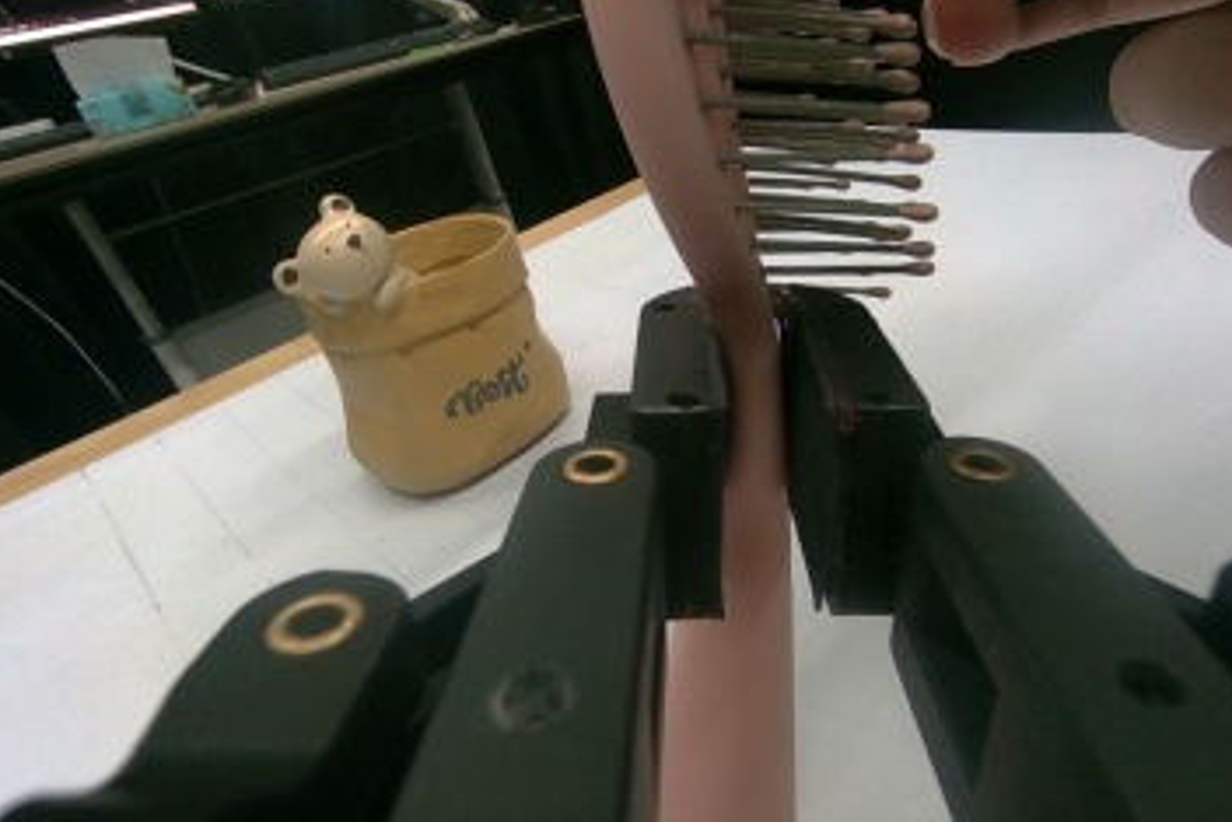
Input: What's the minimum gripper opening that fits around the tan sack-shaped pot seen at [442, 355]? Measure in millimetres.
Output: 70 millimetres
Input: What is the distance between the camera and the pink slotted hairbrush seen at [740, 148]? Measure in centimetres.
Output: 9.2 centimetres
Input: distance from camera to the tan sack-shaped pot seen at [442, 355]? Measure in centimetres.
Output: 24.9 centimetres
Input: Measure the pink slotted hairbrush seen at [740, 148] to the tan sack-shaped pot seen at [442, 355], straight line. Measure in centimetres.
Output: 18.2 centimetres
